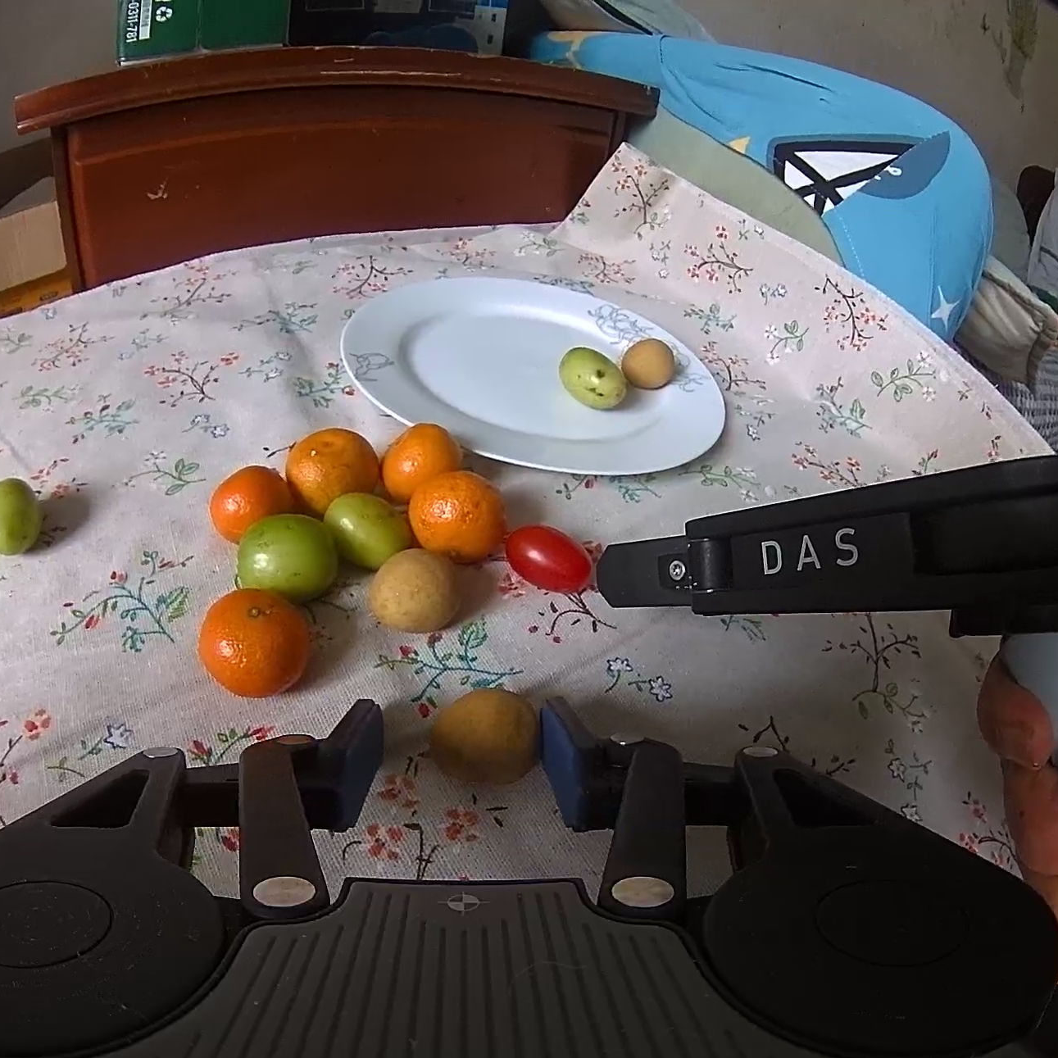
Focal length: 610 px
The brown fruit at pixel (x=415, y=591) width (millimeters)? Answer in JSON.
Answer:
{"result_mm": 30}
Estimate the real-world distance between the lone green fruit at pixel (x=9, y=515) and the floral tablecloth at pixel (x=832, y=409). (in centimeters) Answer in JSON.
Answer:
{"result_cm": 45.4}
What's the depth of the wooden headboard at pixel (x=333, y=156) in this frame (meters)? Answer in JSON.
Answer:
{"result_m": 0.362}
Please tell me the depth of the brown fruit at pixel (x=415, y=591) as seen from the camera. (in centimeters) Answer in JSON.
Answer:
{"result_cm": 18.2}
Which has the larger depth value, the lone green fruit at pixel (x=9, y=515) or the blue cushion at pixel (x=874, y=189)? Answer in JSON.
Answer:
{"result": "blue cushion"}
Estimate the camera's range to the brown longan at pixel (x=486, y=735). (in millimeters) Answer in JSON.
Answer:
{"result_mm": 150}
